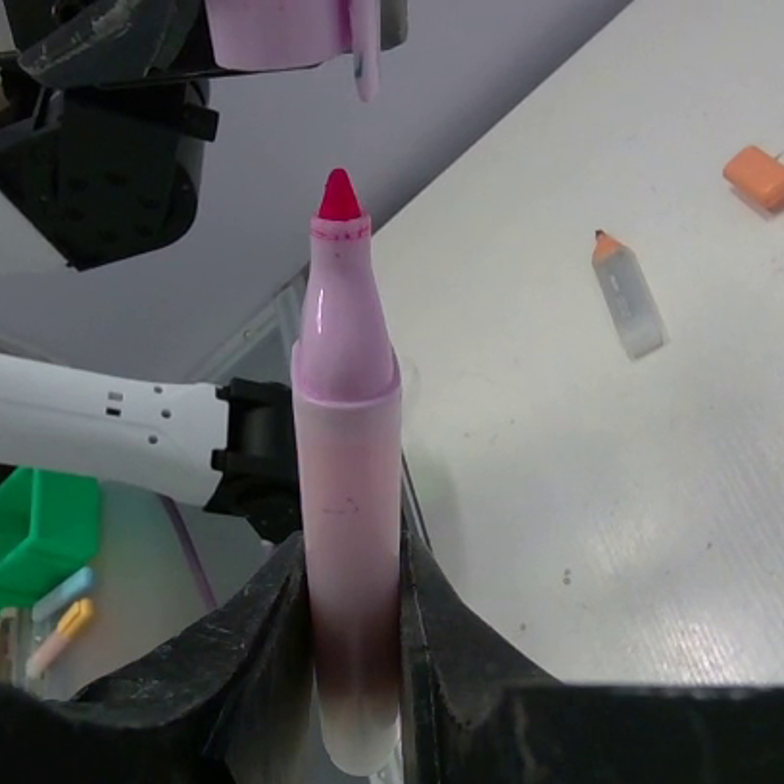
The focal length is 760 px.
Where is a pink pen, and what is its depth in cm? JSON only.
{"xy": [344, 369], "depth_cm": 9.3}
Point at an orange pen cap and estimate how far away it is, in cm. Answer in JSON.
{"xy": [759, 177], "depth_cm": 43.5}
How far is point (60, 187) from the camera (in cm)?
25.2
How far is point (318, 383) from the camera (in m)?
0.09
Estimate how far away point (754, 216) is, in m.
0.45
